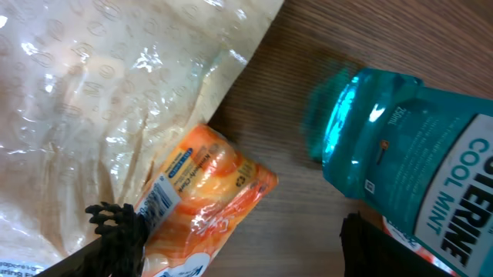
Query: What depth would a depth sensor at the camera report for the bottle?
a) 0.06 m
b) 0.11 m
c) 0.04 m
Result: b
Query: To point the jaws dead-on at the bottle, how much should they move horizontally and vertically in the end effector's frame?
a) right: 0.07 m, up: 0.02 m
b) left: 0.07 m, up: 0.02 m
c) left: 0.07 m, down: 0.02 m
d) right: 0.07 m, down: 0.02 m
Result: a
